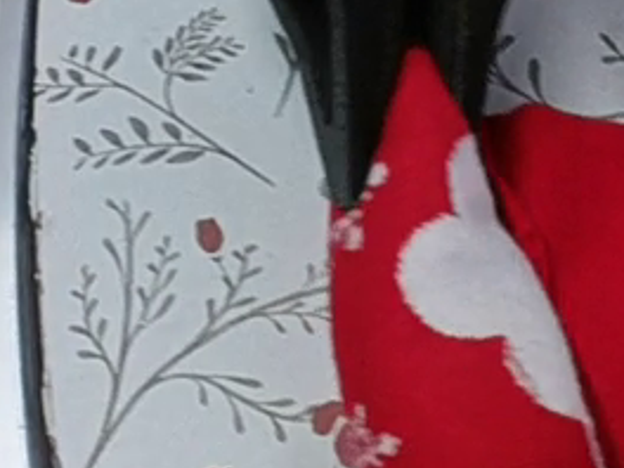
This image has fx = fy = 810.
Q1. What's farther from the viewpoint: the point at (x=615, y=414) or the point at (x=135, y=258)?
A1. the point at (x=135, y=258)

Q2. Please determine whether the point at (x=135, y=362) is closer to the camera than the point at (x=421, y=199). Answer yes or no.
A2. no

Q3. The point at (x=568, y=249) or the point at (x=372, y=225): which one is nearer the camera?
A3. the point at (x=372, y=225)

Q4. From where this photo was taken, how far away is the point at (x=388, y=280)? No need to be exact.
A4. 116mm

